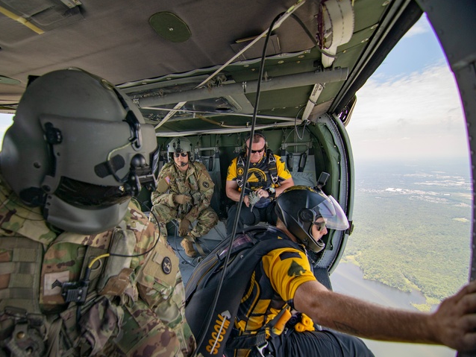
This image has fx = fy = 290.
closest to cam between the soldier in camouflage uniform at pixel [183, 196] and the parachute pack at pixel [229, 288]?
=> parachute pack
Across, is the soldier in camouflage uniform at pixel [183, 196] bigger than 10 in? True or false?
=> True
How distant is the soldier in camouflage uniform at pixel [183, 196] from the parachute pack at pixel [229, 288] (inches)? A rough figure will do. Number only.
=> 64
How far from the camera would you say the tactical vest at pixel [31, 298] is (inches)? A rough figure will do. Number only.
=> 26
